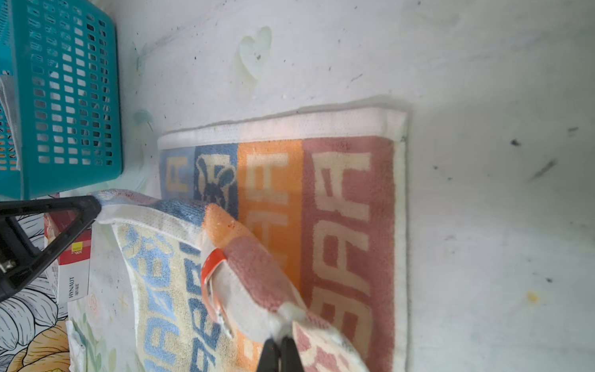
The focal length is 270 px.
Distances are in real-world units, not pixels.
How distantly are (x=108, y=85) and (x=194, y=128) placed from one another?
0.570 ft

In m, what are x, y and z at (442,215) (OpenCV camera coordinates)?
(0.071, 0.014, 0.136)

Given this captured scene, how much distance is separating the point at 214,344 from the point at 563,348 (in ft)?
0.751

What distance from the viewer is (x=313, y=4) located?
0.571ft

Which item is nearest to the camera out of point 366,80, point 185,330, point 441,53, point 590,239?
point 590,239

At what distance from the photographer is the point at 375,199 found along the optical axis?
0.504ft

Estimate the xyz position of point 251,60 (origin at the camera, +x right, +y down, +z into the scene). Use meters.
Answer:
(-0.036, -0.089, 0.207)

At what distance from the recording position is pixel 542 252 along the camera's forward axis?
0.379 ft

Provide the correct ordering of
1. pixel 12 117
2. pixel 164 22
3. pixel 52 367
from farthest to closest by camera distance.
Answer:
pixel 52 367 → pixel 12 117 → pixel 164 22

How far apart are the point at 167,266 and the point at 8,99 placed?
1.461 feet

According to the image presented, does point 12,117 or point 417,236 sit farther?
point 12,117

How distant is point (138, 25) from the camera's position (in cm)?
30.8

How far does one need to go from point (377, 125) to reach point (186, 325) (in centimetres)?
24.1

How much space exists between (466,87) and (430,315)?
105mm

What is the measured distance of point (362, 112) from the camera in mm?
157

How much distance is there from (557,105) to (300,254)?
0.142 meters

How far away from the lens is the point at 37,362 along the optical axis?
0.540 meters

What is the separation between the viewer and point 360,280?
159 millimetres

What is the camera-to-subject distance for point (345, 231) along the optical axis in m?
0.164

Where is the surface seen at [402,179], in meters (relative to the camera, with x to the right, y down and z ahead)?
(0.055, -0.002, 0.146)

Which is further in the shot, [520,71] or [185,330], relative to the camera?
[185,330]

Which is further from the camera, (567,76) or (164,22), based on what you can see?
(164,22)

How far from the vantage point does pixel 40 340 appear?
544mm
